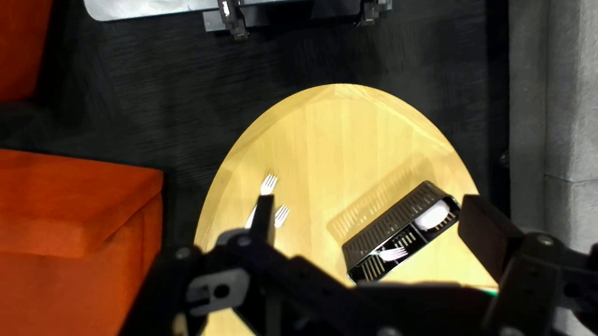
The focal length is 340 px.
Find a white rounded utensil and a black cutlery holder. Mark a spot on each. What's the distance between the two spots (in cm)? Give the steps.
White rounded utensil: at (433, 215), depth: about 70.4 cm
Black cutlery holder: at (387, 227), depth: about 72.2 cm
Offset across the image: about 9.3 cm
Depth offset = 72.2 - 70.4 = 1.8 cm
Straight-line distance = sqrt(offset across the image^2 + depth offset^2) = sqrt(9.3^2 + 1.8^2) = 9.5 cm
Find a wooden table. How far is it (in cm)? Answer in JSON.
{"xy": [323, 150], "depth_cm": 74.6}
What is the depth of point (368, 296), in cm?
8.6
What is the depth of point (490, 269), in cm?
13.4
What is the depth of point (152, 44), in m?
1.176
